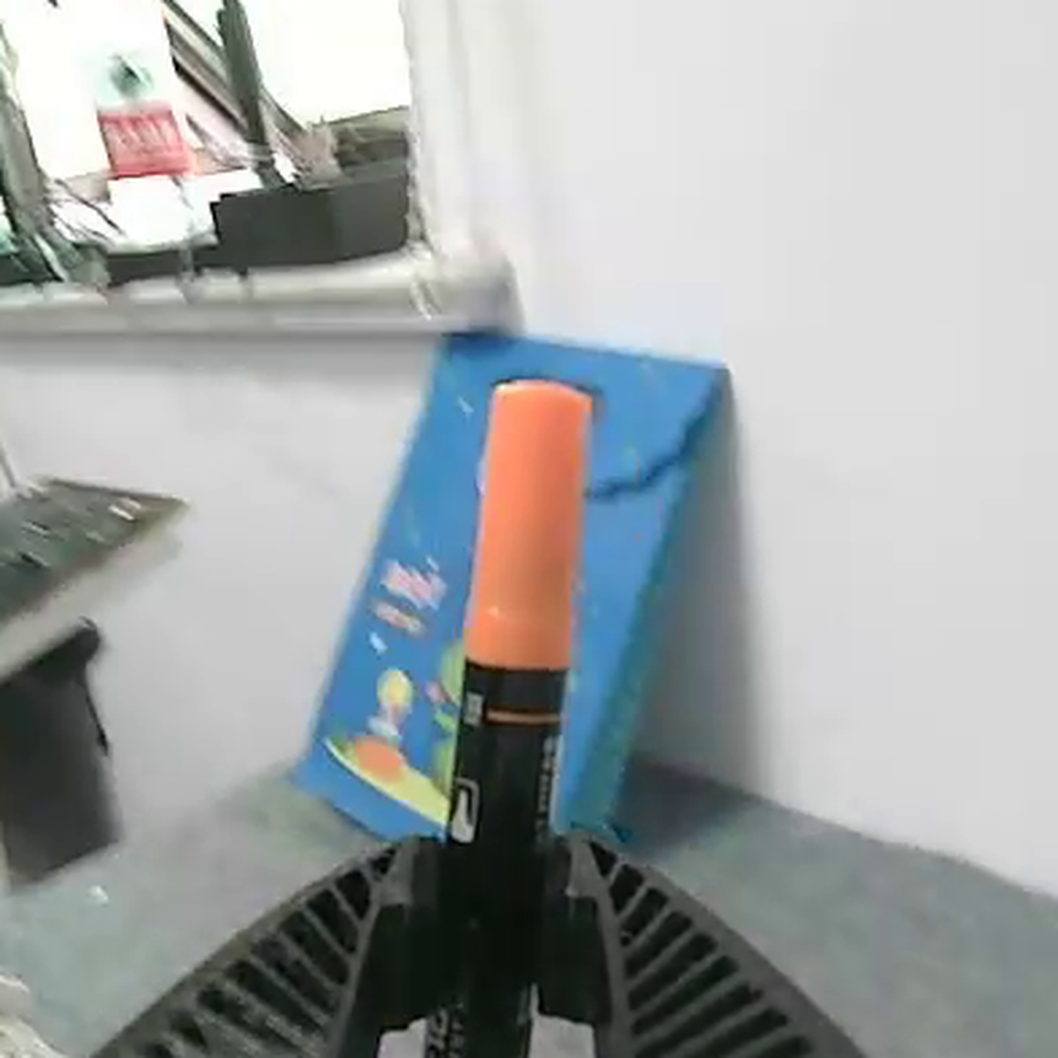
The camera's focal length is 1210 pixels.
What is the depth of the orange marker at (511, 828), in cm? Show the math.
True span ≈ 1.1 cm
Opposite edges: (447, 822), (549, 833)
Span in the image = sqrt((549 - 447)^2 + (833 - 822)^2) = 103 px
Depth = focal length * true span / span in the image = 1210 * 1.1 / 103 = 12.9 cm
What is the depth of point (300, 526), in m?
0.852
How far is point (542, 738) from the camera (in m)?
0.126
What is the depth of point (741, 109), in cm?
49.9
